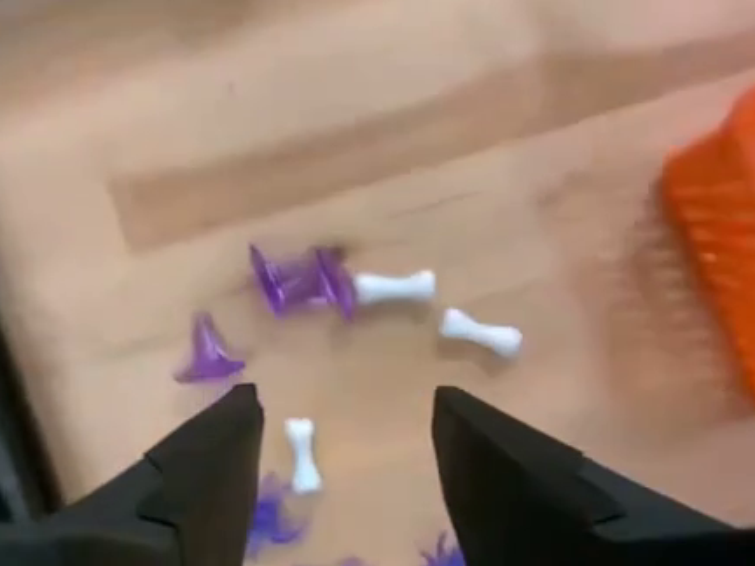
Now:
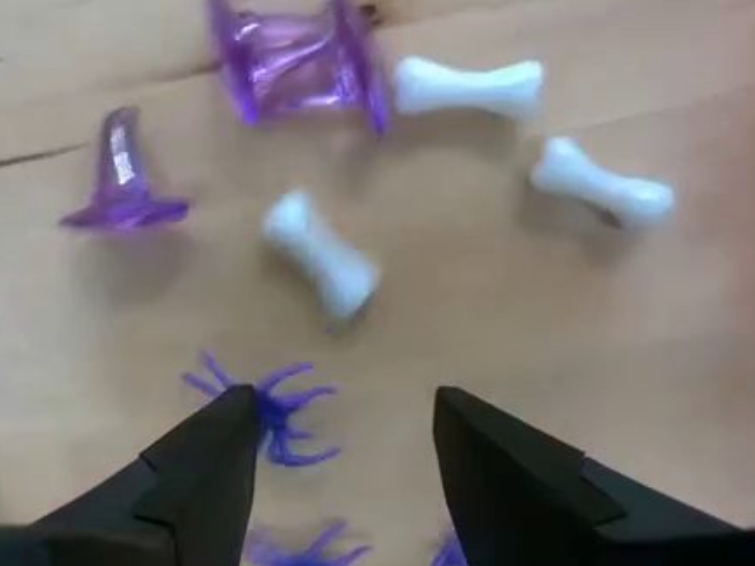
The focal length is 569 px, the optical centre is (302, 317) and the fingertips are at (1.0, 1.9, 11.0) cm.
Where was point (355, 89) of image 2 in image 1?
[333, 293]
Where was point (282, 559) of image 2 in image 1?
out of view
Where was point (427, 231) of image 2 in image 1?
[385, 368]
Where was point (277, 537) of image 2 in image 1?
out of view
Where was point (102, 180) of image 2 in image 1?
[194, 351]
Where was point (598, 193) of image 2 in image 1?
[478, 337]
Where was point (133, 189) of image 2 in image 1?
[213, 355]
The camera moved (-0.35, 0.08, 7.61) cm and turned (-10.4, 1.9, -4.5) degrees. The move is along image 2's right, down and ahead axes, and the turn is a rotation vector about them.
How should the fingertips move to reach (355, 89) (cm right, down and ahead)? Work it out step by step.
Match in image 1: (333, 293)
Lens distortion: small
Without the rotation = (333, 293) rotated by (10.4, -1.9, 4.5) degrees = (321, 190)
Shift in y = 190 - 89 = 101 px
Pixels from centre = 190 - 317 = -127 px
Depth = (focal length * move down - pixels from centre * move ahead) / shift = (569 * 0.08 - (-127) * 7.61) / 101 = (45.52 - (-966.47)) / 101 = 1011.99 / 101 = 10.0 cm
Right of the camera = (x - centre x) * depth / focal length = (355 - 302) * 10.0 / 569 = 0.9 cm
Down from the camera = (y - centre y) * depth / focal length = (89 - 317) * 10.0 / 569 = -4.0 cm
From the fingertips = (right, down, depth) - fingertips = (0.9, -4.0, 10.0) - (1.0, 1.9, 11.0) = (-0.1, -5.9, -1.0) cm
Would closing now pinch that exact spot? no
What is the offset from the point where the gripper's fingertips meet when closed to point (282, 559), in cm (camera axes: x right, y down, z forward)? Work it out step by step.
Match in image 1: out of view, so can't triangulate
Depth: about 13.0 cm
Right of the camera = (x - centre x) * depth / focal length = (282 - 302) * 13.0 / 569 = -0.5 cm
Down from the camera = (y - centre y) * depth / focal length = (559 - 317) * 13.0 / 569 = 5.5 cm
From the fingertips = (right, down, depth) - fingertips = (-0.5, 5.5, 13.0) - (1.0, 1.9, 11.0) = (-1.5, 3.6, 2.0) cm
Would closing now pinch that exact spot? no
